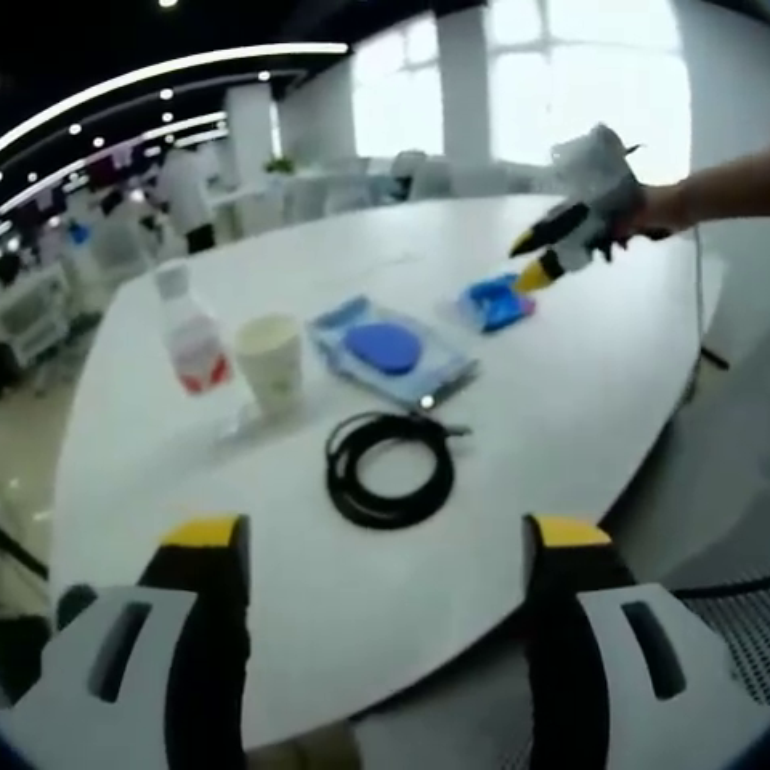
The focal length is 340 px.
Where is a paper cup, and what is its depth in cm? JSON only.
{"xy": [268, 340], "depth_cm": 30.0}
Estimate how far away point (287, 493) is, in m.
0.264
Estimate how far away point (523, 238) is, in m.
0.347
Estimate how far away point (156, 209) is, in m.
2.069
